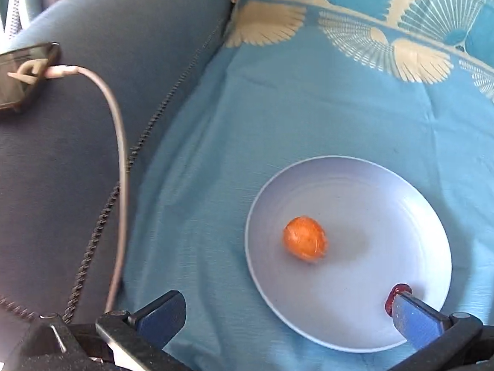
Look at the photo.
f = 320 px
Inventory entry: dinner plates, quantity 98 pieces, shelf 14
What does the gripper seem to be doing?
It seems to be picking up or placing a small dark red item at the edge of a plate.
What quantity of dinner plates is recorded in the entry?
98 pieces
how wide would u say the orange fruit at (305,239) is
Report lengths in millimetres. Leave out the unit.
42
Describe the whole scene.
A round, pale plate sits on blue fabric with a shell pattern, holding a wrinkled orange item and a small dark red one. Gripper fingers reach in from the bottom of the view. On the left is a dark padded surface with a phone plugged into a cable.
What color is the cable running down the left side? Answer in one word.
Pink
